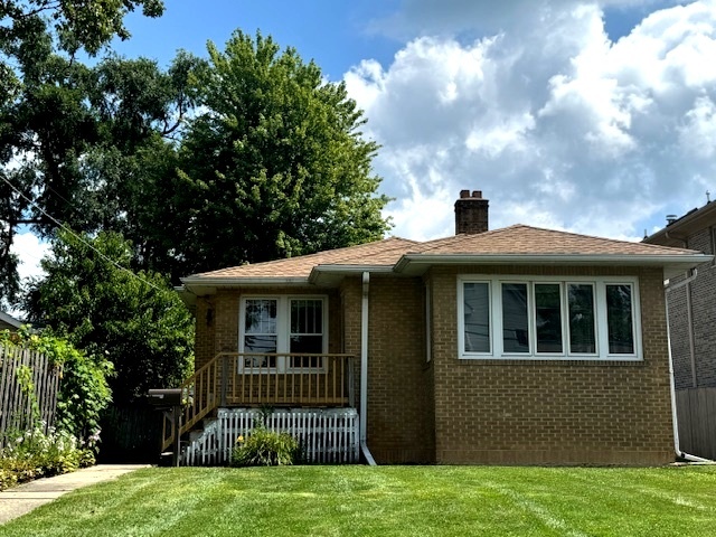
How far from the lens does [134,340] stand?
23250mm

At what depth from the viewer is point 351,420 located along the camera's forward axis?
14.8 metres

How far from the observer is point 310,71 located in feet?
105

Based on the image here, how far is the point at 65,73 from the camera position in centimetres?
3638

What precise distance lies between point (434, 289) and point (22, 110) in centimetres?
2656

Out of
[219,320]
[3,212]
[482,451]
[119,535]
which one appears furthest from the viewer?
[3,212]

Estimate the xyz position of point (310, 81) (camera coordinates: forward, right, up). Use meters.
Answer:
(31.83, -1.84, 7.24)

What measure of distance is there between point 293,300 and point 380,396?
9.43ft

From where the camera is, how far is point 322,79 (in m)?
32.8

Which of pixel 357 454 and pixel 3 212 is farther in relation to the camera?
pixel 3 212

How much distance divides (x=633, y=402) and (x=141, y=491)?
859 centimetres

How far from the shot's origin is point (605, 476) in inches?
420

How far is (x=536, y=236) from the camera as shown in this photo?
50.7 ft

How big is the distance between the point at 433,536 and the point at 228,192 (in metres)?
23.5

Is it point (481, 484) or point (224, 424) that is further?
point (224, 424)

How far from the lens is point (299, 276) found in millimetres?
16234

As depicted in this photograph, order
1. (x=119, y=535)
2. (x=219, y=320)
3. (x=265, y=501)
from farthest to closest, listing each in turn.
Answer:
(x=219, y=320) > (x=265, y=501) > (x=119, y=535)

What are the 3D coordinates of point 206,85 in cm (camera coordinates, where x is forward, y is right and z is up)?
(3089, -568, 686)

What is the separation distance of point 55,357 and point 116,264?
1143 cm

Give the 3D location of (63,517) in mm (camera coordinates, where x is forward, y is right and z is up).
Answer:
(7441, -2662, -2248)

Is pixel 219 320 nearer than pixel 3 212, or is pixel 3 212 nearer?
pixel 219 320

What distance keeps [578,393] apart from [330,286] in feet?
17.4

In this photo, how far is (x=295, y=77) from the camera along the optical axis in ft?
103
